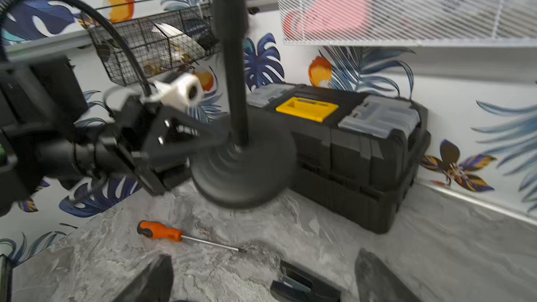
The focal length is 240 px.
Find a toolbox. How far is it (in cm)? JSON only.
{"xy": [360, 134], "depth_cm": 38.9}
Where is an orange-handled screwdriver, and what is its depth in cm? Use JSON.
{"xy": [151, 229], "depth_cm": 51.0}
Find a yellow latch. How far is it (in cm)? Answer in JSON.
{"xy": [311, 109], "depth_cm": 50.1}
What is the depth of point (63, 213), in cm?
62.9
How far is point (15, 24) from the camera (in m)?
0.49
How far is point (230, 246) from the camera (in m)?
0.48
